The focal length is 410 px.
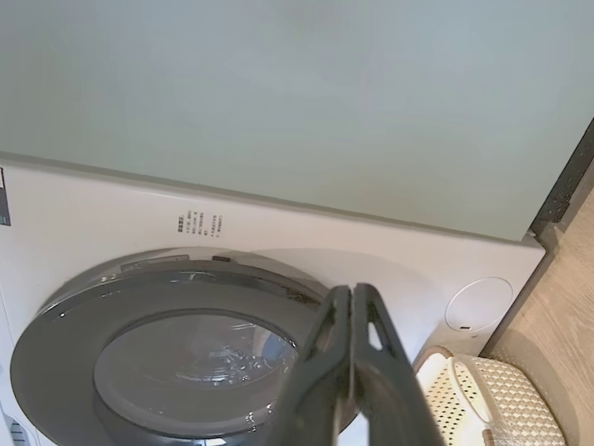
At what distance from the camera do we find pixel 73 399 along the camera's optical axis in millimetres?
585

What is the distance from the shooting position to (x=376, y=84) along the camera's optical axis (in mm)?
413

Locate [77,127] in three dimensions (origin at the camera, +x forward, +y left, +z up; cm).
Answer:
(41.4, 20.4, 8.9)

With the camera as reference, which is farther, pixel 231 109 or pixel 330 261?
pixel 330 261

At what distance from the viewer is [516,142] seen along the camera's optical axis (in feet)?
1.493

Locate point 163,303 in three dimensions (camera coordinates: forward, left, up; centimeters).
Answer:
(49.9, 15.5, -9.5)

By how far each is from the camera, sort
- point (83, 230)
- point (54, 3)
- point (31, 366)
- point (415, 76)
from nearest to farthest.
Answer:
point (54, 3) < point (415, 76) < point (83, 230) < point (31, 366)

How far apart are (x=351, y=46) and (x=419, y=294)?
1.128ft

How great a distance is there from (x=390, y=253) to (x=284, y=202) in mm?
155

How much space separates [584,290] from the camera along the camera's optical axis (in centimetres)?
50.0

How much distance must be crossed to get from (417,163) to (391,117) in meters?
0.064

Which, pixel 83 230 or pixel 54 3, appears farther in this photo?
pixel 83 230

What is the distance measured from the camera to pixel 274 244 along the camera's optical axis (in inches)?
19.69

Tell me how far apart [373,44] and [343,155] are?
115 mm

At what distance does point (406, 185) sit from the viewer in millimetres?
473

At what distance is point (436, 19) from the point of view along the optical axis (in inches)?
15.21

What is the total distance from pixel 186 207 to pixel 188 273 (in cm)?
7.3

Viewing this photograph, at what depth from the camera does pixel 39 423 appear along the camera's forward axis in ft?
1.905

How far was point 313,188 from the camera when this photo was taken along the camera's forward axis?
46.6 centimetres

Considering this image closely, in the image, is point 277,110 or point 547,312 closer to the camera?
point 277,110

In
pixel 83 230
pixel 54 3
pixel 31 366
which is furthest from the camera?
pixel 31 366

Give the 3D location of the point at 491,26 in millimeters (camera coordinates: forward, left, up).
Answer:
(391, -194, 198)

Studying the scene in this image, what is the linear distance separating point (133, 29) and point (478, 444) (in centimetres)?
66.9
